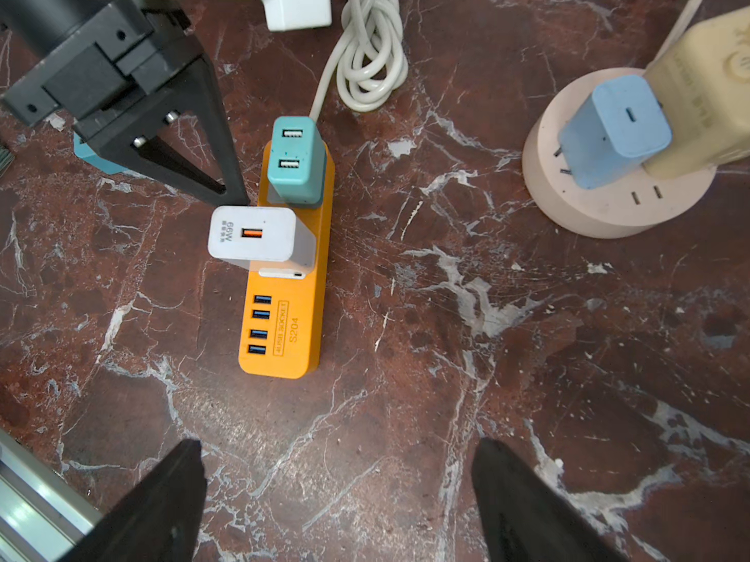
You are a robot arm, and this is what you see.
Could you tell me the side and height adjustment to line the gripper up with the teal plug located at (296, 165) (inches)? left 1.0, up 1.6
Straight-line distance, gripper fingertips to the white charger plug located at (258, 238) (inches)? Leave out the unit. 4.8
how much further does the gripper need to advance to be level with the teal plug located at (296, 165)
Give it in inches. Leave out the unit. 5.5
